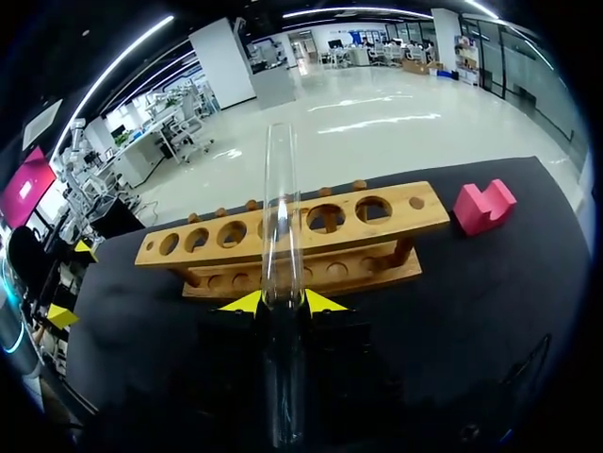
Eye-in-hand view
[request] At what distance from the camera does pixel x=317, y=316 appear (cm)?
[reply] approximately 7.6 centimeters
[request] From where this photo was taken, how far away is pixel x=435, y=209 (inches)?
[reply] approximately 3.7 inches
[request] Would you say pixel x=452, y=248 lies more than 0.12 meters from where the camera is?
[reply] yes
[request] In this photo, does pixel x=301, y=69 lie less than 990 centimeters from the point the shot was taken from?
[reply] yes
